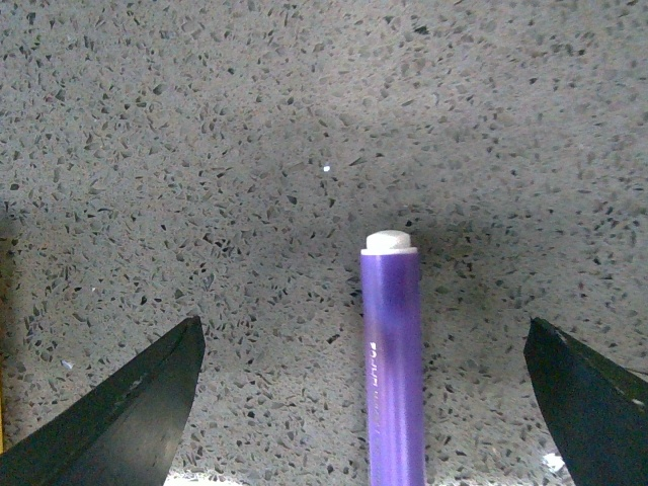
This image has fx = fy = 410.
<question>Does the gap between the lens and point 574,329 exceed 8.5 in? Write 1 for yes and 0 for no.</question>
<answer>0</answer>
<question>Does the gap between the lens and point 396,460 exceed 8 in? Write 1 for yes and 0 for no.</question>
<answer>0</answer>
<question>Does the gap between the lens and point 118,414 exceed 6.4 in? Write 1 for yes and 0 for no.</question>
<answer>0</answer>
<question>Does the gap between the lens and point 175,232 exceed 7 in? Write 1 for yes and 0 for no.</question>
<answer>0</answer>
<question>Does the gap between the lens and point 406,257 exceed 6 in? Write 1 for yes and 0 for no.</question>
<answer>0</answer>
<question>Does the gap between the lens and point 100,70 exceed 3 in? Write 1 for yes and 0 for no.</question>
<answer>1</answer>
